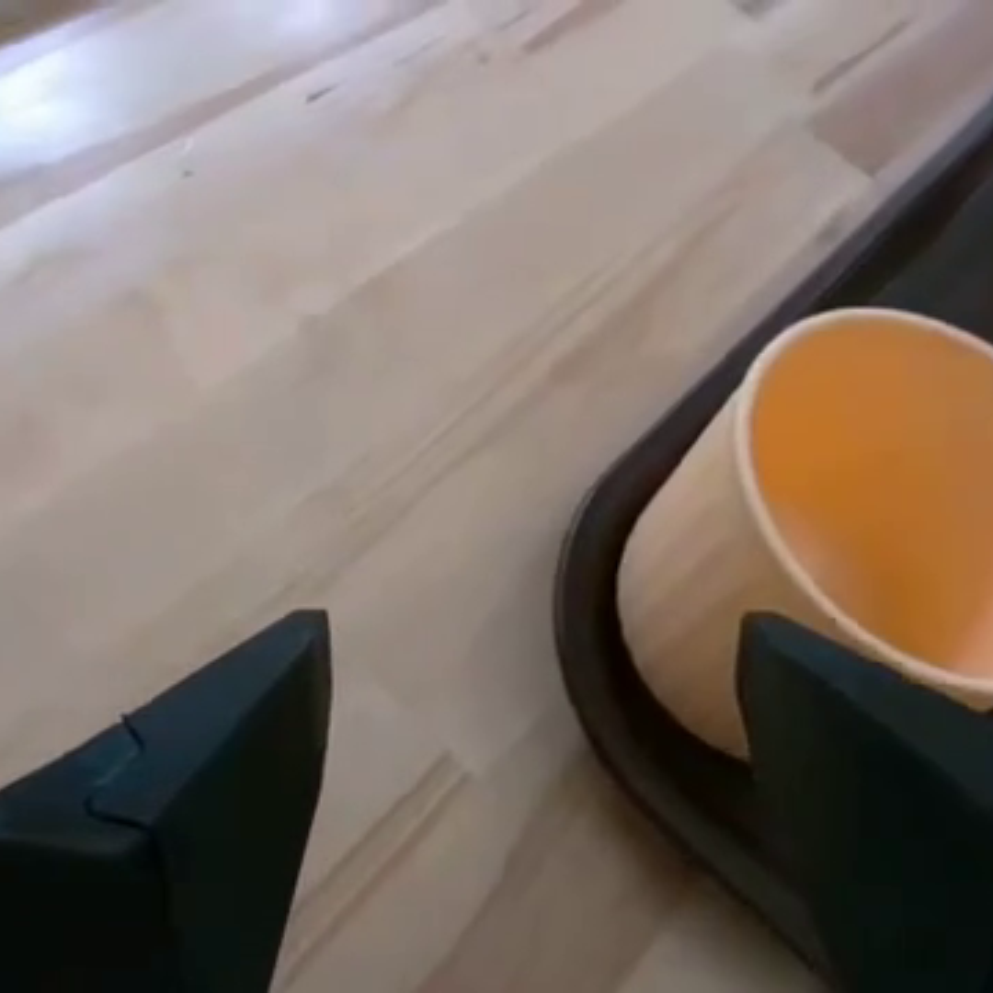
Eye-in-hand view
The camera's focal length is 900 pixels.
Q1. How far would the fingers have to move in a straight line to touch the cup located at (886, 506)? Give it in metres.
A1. 0.161 metres

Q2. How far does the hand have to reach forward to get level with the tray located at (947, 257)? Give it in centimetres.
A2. 26.0 centimetres

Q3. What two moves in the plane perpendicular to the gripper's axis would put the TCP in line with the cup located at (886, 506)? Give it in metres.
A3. right: 0.100 metres; down: 0.025 metres

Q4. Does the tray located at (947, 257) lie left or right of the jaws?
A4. right

